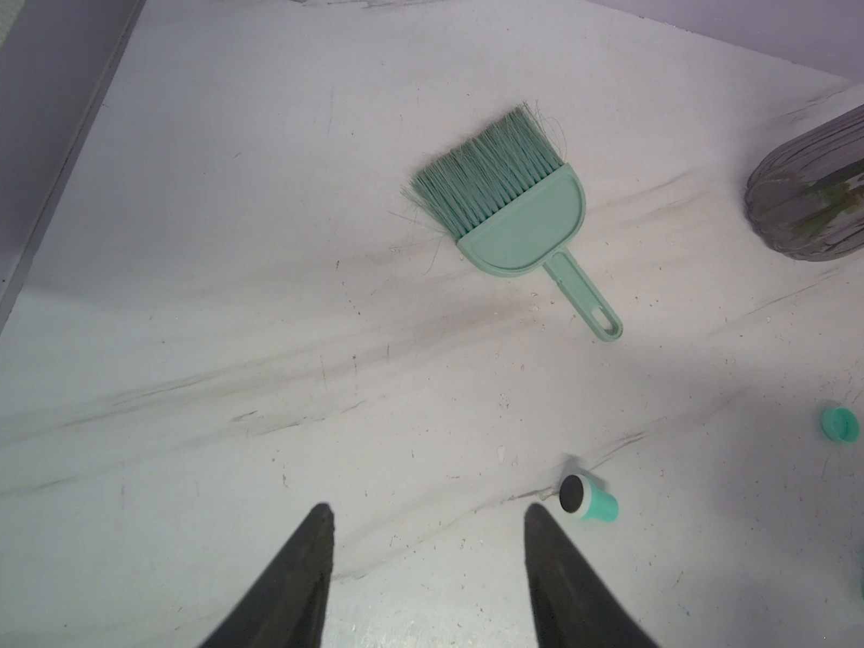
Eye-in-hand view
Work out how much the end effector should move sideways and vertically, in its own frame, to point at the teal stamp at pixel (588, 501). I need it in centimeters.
right: 10, then down: 12
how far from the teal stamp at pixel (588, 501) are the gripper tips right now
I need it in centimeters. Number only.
19
